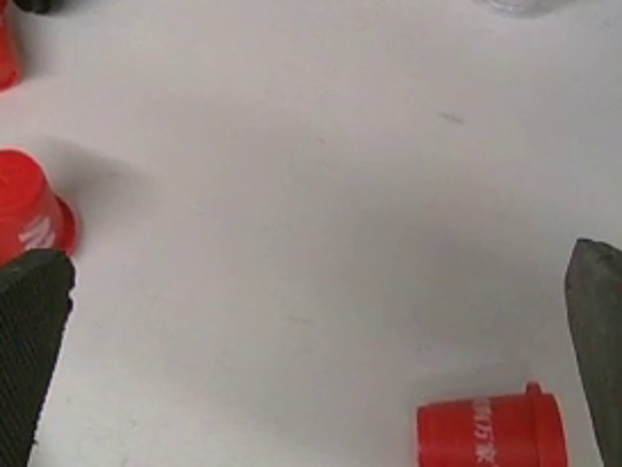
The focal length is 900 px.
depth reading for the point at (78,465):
28.8 centimetres
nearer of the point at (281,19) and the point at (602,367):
the point at (602,367)
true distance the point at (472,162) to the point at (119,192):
13.4 centimetres
